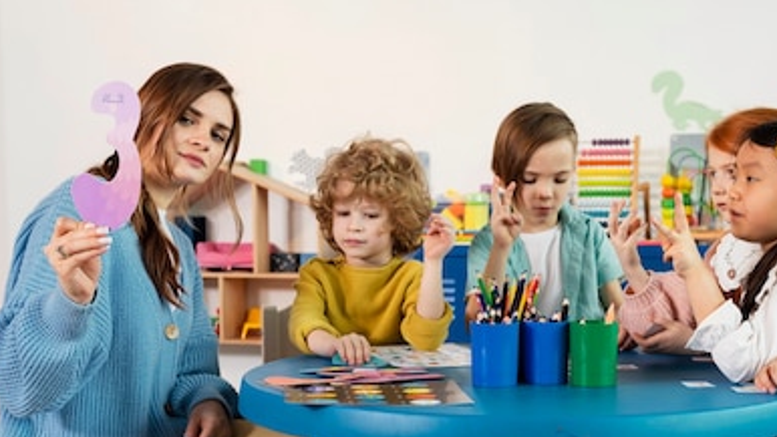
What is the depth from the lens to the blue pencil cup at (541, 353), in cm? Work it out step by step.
Edges: (544, 320), (544, 386)
True size across the line of sight ≈ 9.7 cm
Size in pixels = 386 - 320 = 66 px
Focal length ≈ 1210 px
Distance from the camera = focal length * true size / size in pixels = 1210 * 9.7 / 66 = 177.8 cm
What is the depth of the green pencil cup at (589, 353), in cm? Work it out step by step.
Edges: (593, 320), (593, 388)
True size across the line of sight ≈ 10.0 cm
Size in pixels = 388 - 320 = 68 px
Distance from the camera = focal length * true size / size in pixels = 1210 * 10.0 / 68 = 177.9 cm
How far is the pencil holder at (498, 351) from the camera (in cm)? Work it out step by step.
Edges: (495, 322), (495, 388)
True size across the line of sight ≈ 9.7 cm
Size in pixels = 388 - 322 = 66 px
Distance from the camera = focal length * true size / size in pixels = 1210 * 9.7 / 66 = 177.8 cm
